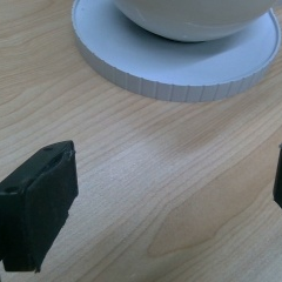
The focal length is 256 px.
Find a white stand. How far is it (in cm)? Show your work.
Position in the image: (179, 65)
Opposite edges: (78, 47), (272, 58)
Span in pixels = sqrt((272 - 78)^2 + (58 - 47)^2) = 194 px
Physical span ≈ 14.3 cm
Distance = focal length * physical span / span in pixels = 256 * 14.3 / 194 = 18.9 cm
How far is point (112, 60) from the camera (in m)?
0.174
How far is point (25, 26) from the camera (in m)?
0.207
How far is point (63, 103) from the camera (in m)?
0.167
